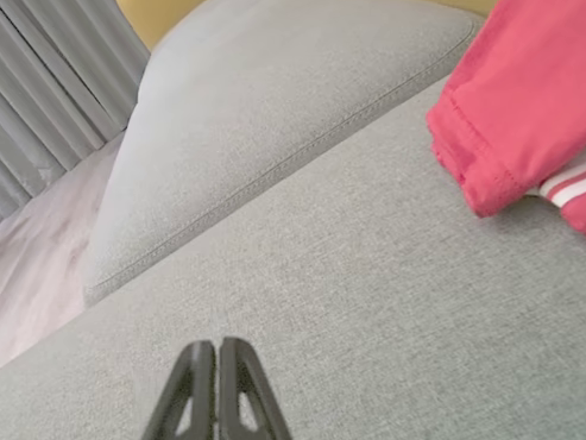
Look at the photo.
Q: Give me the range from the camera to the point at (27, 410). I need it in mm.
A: 356mm
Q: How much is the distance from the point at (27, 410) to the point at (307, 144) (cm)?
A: 38.3cm
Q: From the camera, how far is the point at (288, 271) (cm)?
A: 31.5cm
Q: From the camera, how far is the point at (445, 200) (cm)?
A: 29.5cm
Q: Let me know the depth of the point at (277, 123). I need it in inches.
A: 26.1in
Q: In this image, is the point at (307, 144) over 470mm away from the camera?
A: yes
